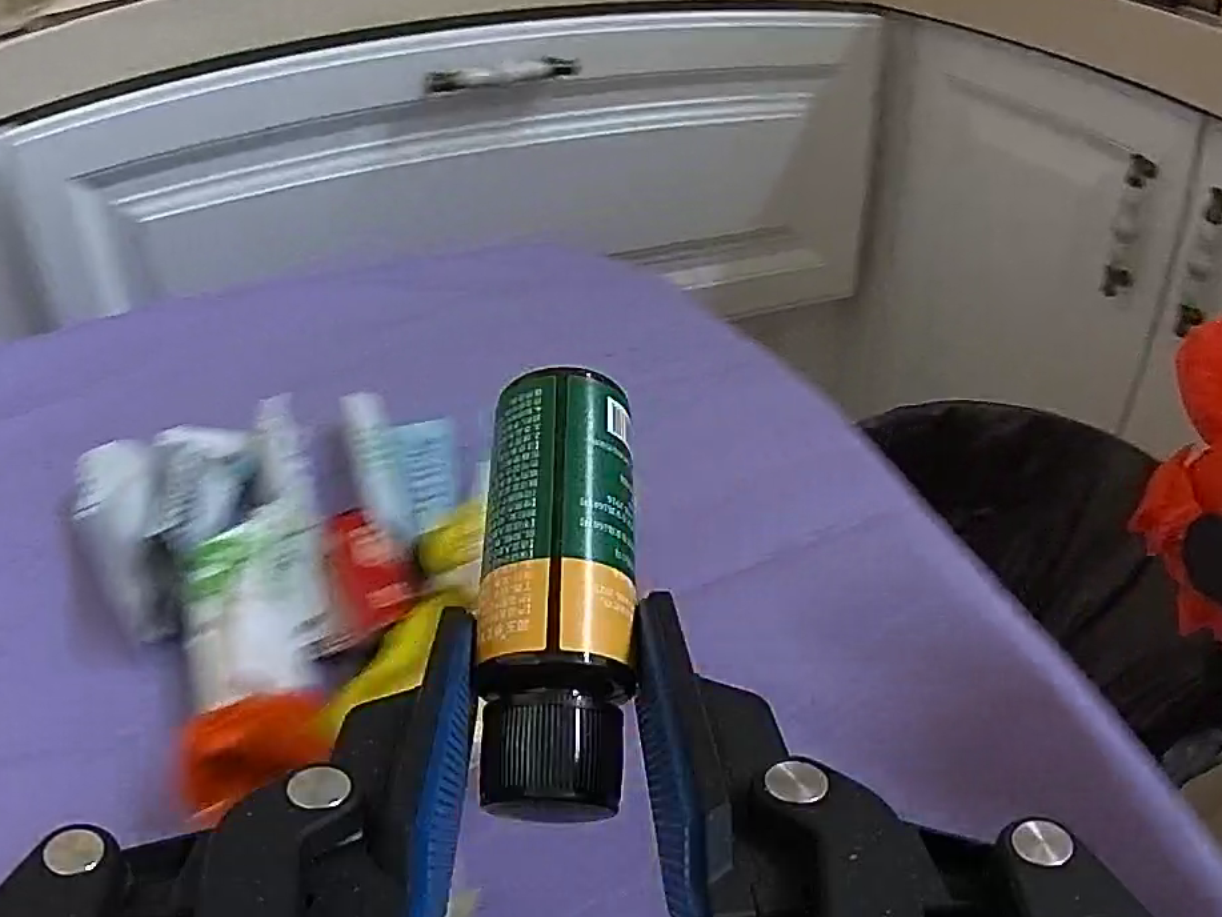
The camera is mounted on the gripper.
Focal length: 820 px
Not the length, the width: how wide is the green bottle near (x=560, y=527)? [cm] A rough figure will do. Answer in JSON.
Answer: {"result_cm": 2}
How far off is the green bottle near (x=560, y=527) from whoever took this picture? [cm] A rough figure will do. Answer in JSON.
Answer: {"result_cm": 12}
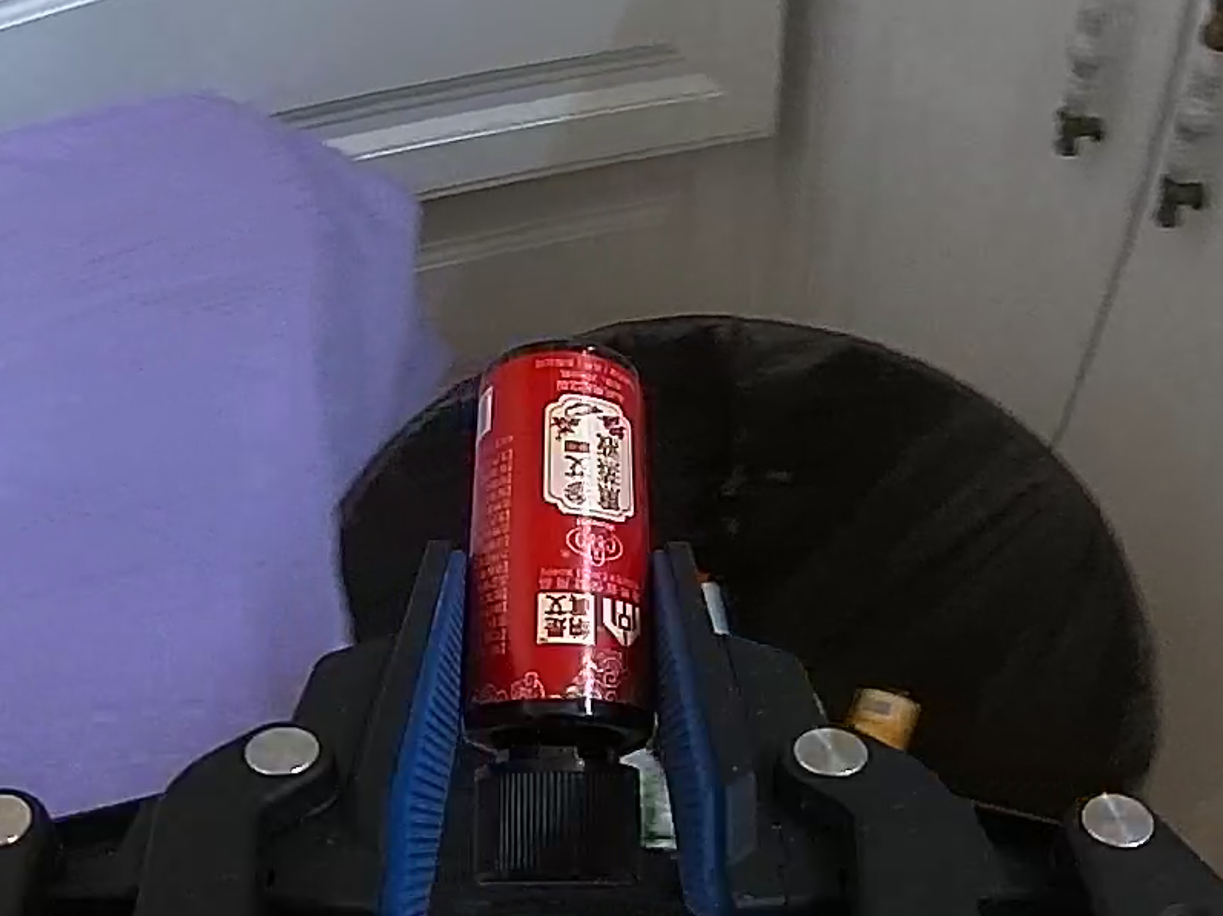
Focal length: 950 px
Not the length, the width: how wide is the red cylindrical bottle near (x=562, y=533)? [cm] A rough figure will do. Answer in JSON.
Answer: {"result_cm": 2}
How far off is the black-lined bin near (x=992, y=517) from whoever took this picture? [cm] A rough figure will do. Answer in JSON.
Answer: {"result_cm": 32}
